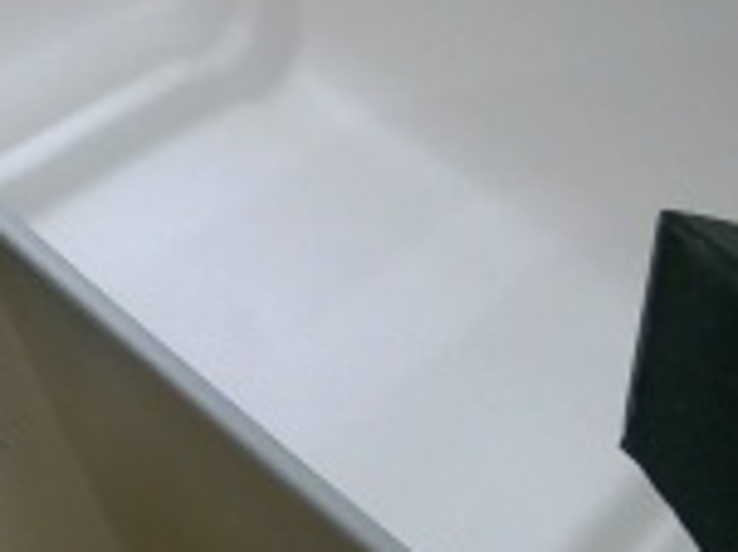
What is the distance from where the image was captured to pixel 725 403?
0.098 meters

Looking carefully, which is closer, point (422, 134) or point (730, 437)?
point (730, 437)

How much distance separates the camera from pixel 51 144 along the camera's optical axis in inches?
11.33

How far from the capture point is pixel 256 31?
0.321m

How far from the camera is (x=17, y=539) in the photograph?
175 mm

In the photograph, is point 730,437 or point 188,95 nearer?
point 730,437

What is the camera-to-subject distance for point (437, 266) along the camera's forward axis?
284mm

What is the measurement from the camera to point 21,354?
0.113 meters

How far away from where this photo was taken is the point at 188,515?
0.339ft

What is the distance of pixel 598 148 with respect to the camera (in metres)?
0.295

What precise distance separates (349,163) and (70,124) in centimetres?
7.9

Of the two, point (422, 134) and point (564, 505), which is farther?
point (422, 134)

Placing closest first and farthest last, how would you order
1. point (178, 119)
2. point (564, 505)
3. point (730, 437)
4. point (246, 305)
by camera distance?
1. point (730, 437)
2. point (564, 505)
3. point (246, 305)
4. point (178, 119)

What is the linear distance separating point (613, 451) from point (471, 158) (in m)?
0.094

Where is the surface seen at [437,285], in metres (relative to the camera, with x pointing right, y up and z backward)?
(0.017, -0.003, -0.279)

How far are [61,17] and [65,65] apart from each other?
1.4 cm

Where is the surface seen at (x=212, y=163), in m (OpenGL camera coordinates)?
(-0.044, 0.031, -0.294)

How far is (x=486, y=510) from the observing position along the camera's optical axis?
0.241 metres

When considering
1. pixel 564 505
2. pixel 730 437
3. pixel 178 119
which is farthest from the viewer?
pixel 178 119

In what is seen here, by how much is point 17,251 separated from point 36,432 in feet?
0.128

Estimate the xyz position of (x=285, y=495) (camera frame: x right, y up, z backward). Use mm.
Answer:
(-7, -18, -87)

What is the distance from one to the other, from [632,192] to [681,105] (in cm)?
2.5

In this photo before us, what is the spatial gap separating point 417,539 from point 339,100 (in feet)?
0.453
